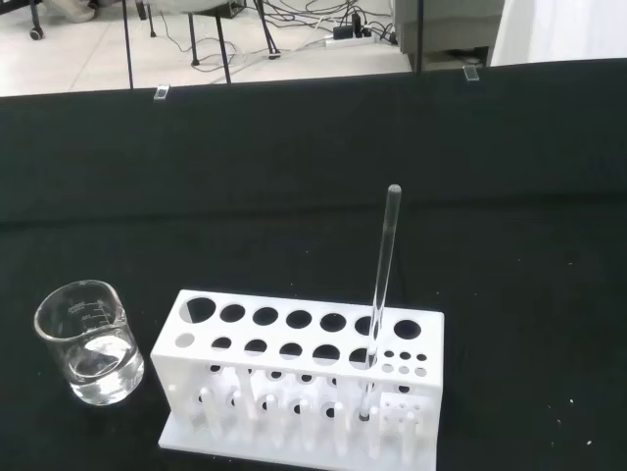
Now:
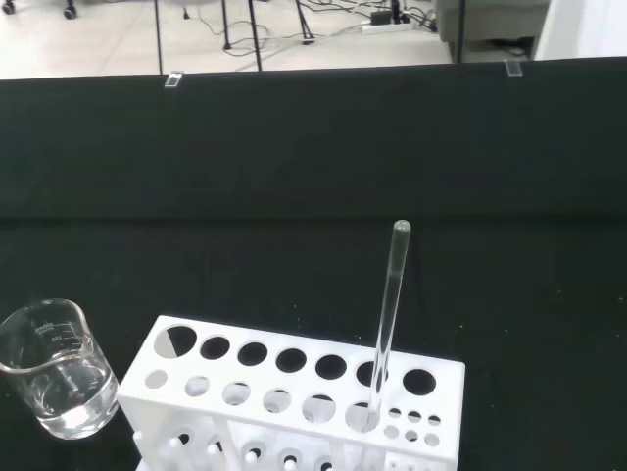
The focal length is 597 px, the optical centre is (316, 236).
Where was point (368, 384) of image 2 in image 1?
[366, 332]
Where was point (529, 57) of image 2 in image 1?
[484, 64]
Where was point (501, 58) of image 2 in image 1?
[459, 66]
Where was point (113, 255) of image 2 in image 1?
[123, 249]
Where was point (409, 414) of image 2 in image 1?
[401, 354]
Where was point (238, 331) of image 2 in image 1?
[251, 298]
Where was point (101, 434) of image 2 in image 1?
[129, 399]
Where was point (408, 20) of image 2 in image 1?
[369, 33]
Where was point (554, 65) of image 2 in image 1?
[507, 70]
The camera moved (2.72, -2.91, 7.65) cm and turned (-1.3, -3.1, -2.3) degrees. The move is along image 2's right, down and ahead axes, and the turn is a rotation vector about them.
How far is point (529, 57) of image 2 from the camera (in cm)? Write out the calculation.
Same point in image 1: (484, 64)
Lens distortion: small
Corrected for the turn = (484, 64) rotated by (1.3, 3.1, 2.3) degrees = (528, 54)
Disparity in y = 54 - 57 = -3 px, too small to triangulate
Depth ≈ 232.2 cm
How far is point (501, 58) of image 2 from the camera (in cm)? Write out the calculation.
Same point in image 1: (459, 66)
Lens distortion: small
Corrected for the turn = (459, 66) rotated by (1.3, 3.1, 2.3) degrees = (502, 55)
Disparity in y = 55 - 58 = -3 px, too small to triangulate
Depth ≈ 233.1 cm
